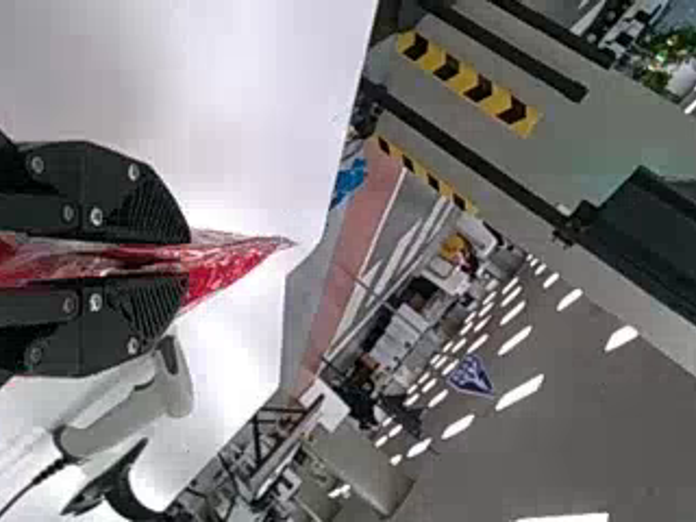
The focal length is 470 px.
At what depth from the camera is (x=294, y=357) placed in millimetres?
5787

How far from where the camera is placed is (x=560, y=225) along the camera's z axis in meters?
1.452

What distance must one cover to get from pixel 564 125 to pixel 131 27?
2286 millimetres

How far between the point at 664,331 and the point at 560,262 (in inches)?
23.18

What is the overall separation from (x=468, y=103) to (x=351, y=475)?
5462mm

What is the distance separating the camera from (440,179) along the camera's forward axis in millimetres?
2680

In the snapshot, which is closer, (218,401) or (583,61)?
(218,401)

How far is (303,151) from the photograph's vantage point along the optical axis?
21.46 inches

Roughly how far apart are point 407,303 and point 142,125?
36.702 ft

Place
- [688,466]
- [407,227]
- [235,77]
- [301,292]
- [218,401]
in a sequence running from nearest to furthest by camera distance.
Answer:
[235,77], [218,401], [688,466], [301,292], [407,227]

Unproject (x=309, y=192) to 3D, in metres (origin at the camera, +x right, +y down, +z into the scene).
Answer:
(-0.052, -0.094, 0.643)

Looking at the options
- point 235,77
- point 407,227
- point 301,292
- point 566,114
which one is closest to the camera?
point 235,77

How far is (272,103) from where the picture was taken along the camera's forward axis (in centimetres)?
43.2

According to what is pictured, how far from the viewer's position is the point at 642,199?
138.7 centimetres

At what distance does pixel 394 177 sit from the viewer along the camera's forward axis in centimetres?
405.1

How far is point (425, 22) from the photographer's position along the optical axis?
2.333 meters

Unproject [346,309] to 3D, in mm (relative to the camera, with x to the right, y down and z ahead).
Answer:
(-19, 683, 6607)

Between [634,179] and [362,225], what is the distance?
9.643ft

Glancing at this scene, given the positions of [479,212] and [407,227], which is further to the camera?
[407,227]

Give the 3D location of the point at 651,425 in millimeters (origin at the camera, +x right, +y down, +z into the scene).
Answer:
(2218, 1203, 3477)

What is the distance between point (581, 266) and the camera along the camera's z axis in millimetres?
2435

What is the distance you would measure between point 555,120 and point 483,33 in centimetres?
52.2

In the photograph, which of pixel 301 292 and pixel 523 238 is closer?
pixel 523 238
